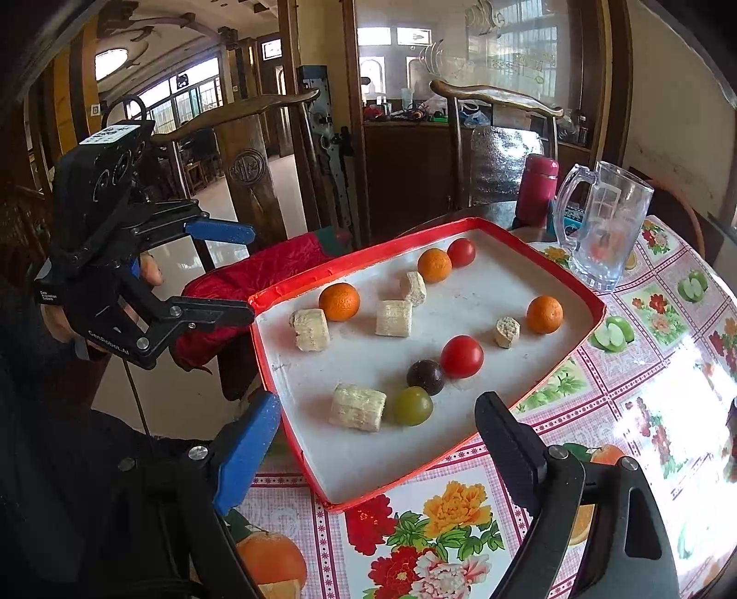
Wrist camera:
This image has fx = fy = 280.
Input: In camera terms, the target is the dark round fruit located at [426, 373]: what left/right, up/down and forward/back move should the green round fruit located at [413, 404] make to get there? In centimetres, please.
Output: 1.1 to the right, 1.7 up and 1.6 forward
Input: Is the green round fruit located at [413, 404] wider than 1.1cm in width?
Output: Yes.
